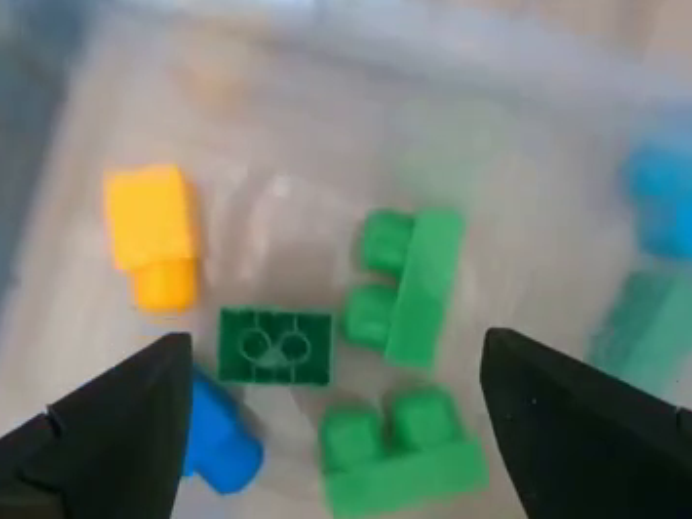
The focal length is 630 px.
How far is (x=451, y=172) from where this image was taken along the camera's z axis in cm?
28.8

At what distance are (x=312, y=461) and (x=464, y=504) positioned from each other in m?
0.068

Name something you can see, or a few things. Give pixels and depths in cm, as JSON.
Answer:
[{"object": "yellow block", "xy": [153, 235], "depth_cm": 24.6}, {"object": "small green block", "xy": [275, 348], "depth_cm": 24.7}]

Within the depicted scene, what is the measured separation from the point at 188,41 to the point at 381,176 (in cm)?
10.7

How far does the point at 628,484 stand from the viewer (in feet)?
0.236

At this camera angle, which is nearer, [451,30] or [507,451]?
[507,451]

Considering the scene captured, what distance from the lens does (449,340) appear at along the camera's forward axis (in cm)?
28.5

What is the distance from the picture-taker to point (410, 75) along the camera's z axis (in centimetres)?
28.8

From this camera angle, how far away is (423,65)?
11.35 inches

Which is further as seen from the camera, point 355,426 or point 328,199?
point 328,199

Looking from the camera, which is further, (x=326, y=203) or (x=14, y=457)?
(x=326, y=203)

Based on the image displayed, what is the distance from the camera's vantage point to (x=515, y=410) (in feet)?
0.316

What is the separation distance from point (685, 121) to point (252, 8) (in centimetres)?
19.9

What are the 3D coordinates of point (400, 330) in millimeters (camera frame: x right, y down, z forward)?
(20, 28, 251)

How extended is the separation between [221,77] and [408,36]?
0.285 ft

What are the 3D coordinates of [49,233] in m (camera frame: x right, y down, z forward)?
(-0.134, -0.012, 0.273)

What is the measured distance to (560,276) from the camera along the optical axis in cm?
29.1

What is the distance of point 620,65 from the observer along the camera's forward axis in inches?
11.62
